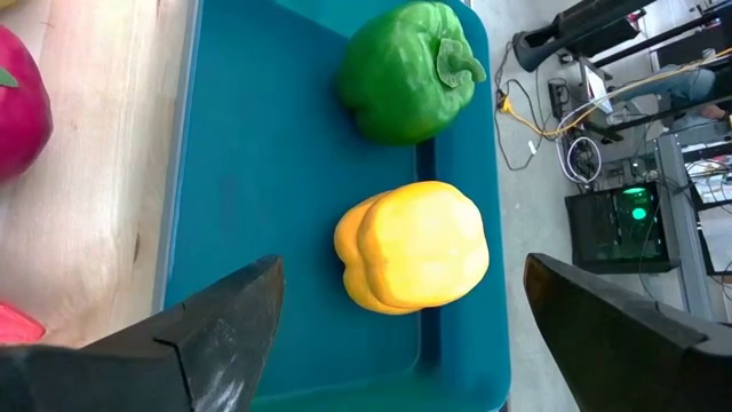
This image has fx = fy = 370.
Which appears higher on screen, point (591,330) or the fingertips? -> the fingertips
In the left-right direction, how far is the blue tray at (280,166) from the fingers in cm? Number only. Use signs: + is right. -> -6.5
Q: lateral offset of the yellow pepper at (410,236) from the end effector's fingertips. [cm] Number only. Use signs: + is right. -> 0.8
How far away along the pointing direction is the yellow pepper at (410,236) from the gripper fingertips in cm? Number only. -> 7.6
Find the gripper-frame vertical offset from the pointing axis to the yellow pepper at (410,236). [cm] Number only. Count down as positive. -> 2.3
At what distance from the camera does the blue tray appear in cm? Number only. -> 22.0
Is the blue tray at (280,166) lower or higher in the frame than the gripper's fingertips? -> higher
